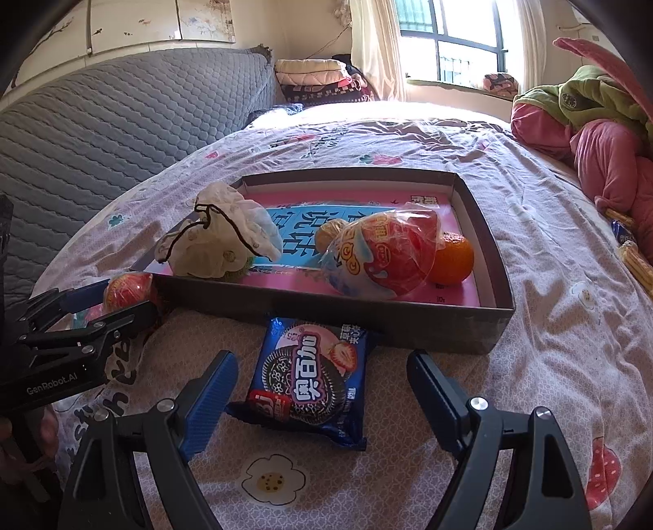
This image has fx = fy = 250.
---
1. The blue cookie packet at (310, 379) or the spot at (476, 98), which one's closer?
the blue cookie packet at (310, 379)
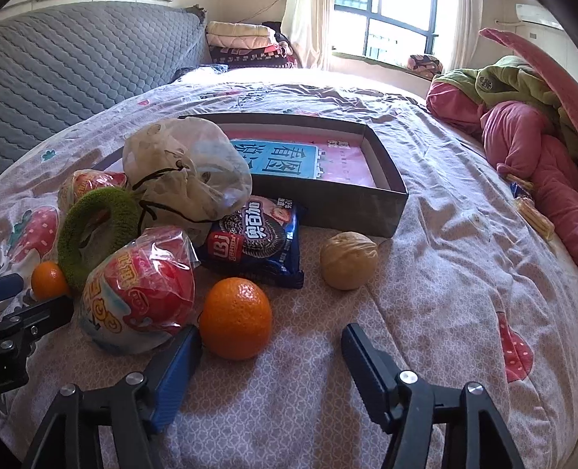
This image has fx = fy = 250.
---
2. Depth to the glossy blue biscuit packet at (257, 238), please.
0.135 m
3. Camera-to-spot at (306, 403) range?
0.091 m
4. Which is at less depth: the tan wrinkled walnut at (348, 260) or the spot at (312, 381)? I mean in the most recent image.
the spot at (312, 381)
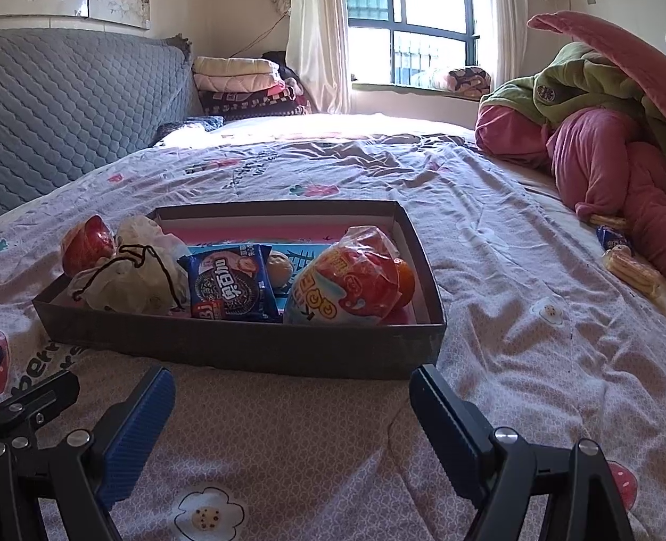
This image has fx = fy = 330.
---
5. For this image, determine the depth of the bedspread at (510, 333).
0.213 m
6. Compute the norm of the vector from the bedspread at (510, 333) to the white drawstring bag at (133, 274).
0.263 m
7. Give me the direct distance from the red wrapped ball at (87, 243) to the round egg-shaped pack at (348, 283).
0.204 m
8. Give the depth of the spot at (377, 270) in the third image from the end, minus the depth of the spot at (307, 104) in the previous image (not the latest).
-0.392 m
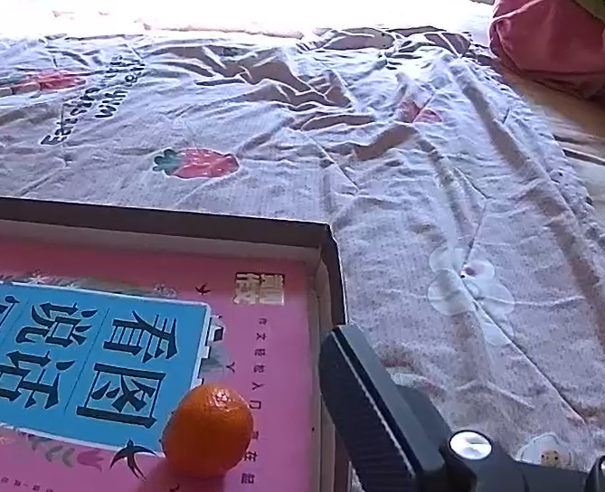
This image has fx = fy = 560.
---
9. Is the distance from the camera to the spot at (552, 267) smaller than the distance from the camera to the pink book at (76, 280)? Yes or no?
no
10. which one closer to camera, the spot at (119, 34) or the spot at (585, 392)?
the spot at (585, 392)
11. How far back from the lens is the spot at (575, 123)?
0.699 m
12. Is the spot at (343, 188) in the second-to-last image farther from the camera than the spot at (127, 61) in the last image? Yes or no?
no
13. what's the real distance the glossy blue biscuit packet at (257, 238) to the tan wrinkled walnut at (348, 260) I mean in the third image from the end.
0.050 m
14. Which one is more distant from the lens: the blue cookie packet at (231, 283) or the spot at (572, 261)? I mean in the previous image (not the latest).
the spot at (572, 261)
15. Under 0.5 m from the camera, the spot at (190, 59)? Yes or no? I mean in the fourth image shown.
no
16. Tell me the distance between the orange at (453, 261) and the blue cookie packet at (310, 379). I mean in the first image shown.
0.110 m
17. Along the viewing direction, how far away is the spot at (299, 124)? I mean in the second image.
0.348 m
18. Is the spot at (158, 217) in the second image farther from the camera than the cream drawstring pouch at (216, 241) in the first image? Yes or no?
no
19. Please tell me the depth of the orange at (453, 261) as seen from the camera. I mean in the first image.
0.142 m
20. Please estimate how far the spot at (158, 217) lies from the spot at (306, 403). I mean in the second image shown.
0.124 m
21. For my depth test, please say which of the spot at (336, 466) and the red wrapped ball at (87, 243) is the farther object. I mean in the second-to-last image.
the red wrapped ball at (87, 243)
